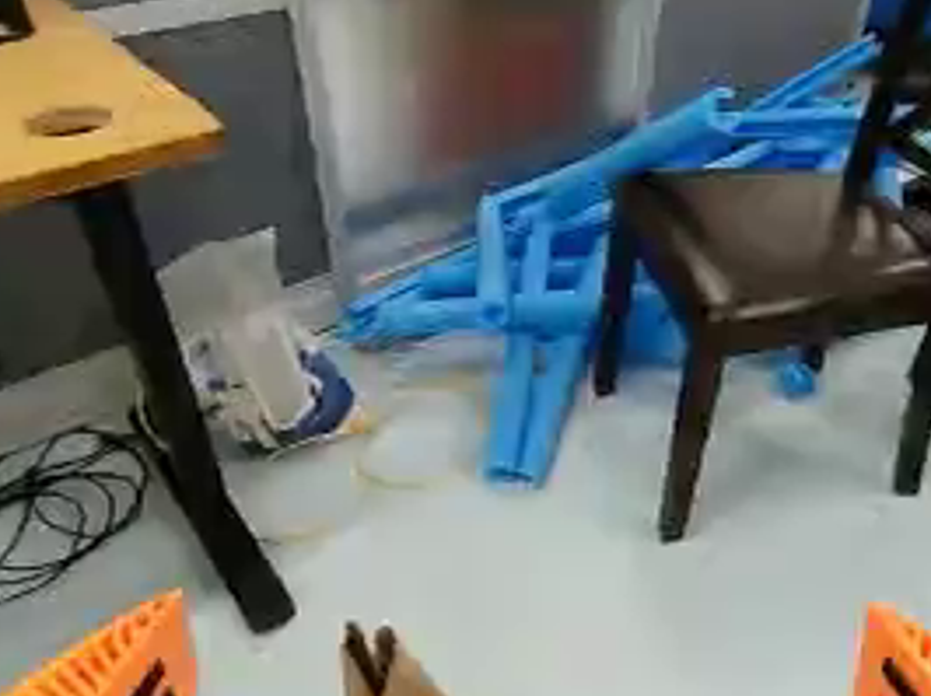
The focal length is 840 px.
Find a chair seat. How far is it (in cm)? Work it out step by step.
Position in the image: (764, 246)
Opposite edges: (645, 244), (922, 244)
Size in the image = 922 - 645 = 277 px
Physical size ≈ 39.4 cm
Distance = focal length * physical size / size in the image = 840 * 39.4 / 277 = 119.5 cm
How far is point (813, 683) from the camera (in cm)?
113.8
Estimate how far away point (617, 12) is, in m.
1.814
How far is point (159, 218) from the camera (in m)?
1.423
